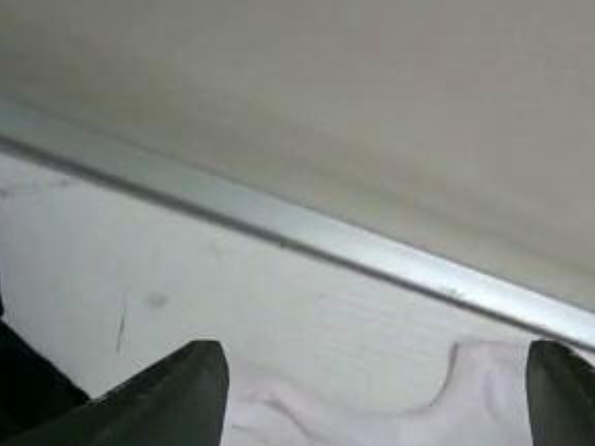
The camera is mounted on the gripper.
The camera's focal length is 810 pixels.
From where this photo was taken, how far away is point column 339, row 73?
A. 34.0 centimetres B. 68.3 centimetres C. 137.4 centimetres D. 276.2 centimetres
A.
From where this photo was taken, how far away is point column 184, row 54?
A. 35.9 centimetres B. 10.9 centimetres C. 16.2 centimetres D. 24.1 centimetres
A.
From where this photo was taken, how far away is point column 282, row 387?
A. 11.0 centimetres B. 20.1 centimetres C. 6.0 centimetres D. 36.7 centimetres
D.
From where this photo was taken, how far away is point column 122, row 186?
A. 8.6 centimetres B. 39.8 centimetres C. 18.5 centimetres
B.
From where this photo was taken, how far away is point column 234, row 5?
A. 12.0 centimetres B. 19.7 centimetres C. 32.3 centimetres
C.
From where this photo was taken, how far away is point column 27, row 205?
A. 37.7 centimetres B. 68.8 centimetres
A.
